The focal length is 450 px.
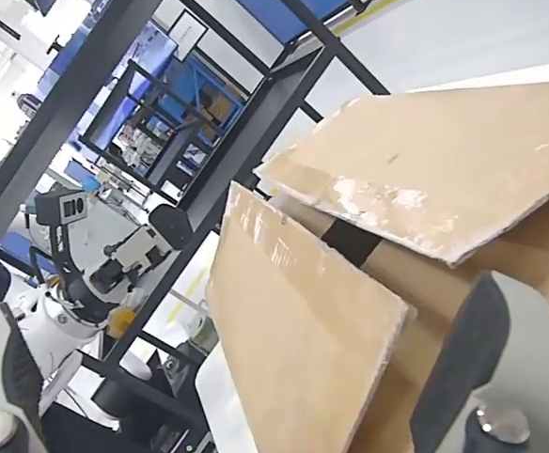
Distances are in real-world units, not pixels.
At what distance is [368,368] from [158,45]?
3.225 metres

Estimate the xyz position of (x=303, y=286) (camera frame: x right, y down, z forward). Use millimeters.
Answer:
(13, 34, 234)

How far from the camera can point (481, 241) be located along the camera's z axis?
0.159 metres

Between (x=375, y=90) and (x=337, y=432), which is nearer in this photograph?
(x=337, y=432)

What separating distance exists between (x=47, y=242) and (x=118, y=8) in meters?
0.457

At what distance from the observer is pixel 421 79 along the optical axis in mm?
2222

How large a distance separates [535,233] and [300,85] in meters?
0.770

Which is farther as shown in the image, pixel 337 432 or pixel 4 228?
pixel 4 228

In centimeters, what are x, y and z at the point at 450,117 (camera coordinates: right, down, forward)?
(9.9, -6.0, 26.5)

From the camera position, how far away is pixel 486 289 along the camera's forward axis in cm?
9.5

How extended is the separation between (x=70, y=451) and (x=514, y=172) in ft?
3.299

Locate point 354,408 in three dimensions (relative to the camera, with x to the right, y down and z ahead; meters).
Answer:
(0.029, 0.070, 0.166)

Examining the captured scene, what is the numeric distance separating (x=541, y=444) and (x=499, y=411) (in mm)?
11

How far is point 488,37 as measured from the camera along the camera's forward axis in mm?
1988

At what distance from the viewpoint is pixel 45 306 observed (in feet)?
1.608

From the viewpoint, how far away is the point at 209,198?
0.921 meters

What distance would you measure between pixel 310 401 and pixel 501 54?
6.499 ft

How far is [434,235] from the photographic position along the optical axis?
0.178 m

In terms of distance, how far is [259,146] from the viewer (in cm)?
89.7

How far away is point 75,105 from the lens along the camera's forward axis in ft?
2.813
